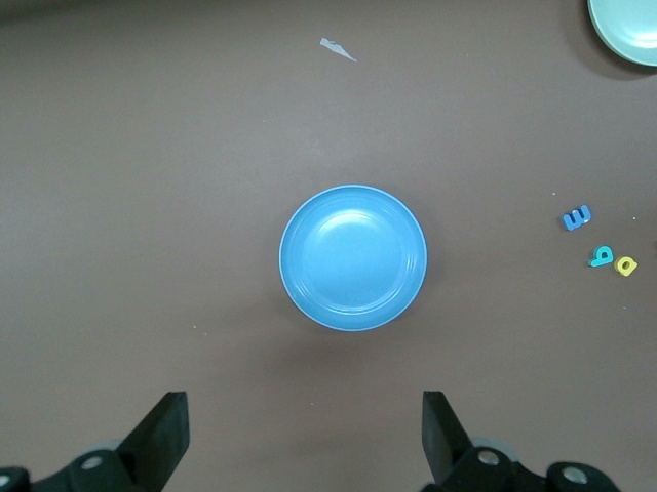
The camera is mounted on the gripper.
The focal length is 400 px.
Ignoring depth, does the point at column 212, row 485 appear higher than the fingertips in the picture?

No.

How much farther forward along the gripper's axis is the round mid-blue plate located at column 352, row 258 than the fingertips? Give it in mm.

The round mid-blue plate located at column 352, row 258: 390 millimeters.

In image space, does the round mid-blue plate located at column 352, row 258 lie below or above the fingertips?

In the photo, the round mid-blue plate located at column 352, row 258 is above the fingertips.

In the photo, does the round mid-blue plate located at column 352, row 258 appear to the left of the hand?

no

